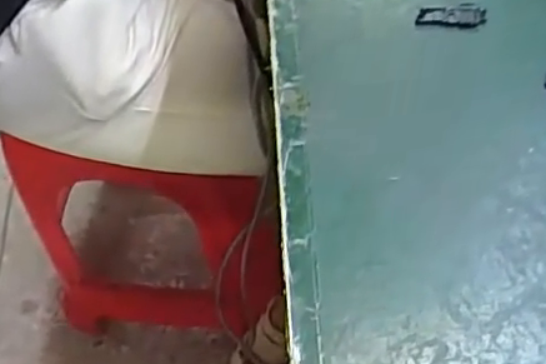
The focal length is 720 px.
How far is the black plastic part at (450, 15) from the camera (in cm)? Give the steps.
Opposite edges: (415, 18), (487, 18)
Actual span ≈ 4.1 cm
Span in pixels = 487 - 415 = 72 px
Depth = focal length × actual span / span in pixels = 720 × 4.1 / 72 = 41.0 cm
